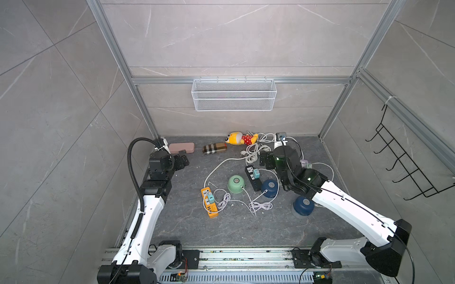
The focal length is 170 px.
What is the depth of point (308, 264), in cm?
73.8
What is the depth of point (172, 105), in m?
1.082
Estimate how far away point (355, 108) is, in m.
0.944
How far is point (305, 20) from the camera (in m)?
0.747
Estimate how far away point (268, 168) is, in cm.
66.3
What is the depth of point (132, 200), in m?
0.984
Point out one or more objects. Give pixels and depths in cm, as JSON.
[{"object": "yellow duck plush toy", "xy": [236, 137], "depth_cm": 111.5}, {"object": "white wire mesh basket", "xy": [215, 97], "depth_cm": 90.1}, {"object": "black wire hook rack", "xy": [427, 190], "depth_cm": 59.3}, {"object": "brown plaid pouch", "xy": [212, 148], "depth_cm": 112.3}]
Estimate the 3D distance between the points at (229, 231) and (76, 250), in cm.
59.0
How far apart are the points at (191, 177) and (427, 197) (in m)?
1.006
